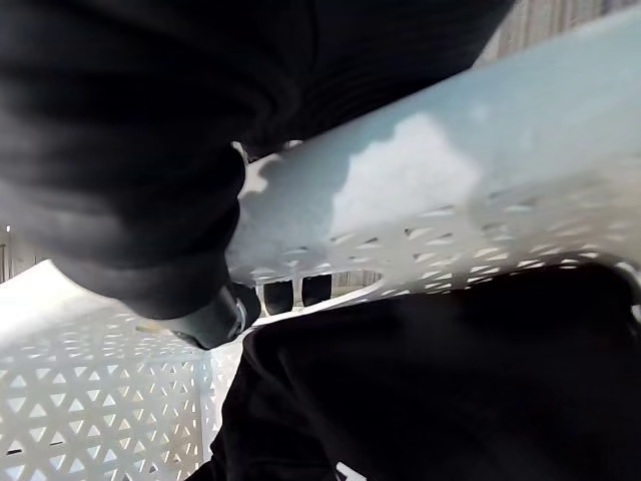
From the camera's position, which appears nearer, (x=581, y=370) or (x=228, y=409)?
(x=581, y=370)

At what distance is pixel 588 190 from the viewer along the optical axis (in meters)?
0.062

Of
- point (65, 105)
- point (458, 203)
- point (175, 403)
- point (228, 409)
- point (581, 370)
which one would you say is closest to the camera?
point (65, 105)

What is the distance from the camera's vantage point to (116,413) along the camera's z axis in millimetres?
217

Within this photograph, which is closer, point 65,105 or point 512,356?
point 65,105

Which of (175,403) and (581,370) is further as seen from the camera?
(175,403)

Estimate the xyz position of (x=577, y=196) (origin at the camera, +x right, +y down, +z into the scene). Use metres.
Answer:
(0.058, -0.012, 0.065)

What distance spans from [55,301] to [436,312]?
0.517ft

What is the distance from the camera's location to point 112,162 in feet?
0.129

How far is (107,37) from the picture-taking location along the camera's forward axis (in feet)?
0.102

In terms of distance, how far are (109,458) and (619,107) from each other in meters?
0.303

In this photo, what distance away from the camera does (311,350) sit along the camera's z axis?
15.2 cm

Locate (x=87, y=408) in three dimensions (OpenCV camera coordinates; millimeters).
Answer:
(-153, 106, 203)

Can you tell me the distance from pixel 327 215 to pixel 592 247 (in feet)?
0.319

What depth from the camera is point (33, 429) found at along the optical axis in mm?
178

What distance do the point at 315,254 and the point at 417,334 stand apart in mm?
84

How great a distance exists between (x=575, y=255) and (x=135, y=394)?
0.286 m

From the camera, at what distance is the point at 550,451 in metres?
0.111

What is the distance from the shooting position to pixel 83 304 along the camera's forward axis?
10.7 cm

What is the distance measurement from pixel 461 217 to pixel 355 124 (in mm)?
32

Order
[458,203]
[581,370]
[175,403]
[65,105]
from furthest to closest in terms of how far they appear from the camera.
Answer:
1. [175,403]
2. [581,370]
3. [458,203]
4. [65,105]

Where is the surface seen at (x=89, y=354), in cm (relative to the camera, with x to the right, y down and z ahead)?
(-14.7, 6.7, 19.8)

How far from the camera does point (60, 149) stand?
1.44 inches
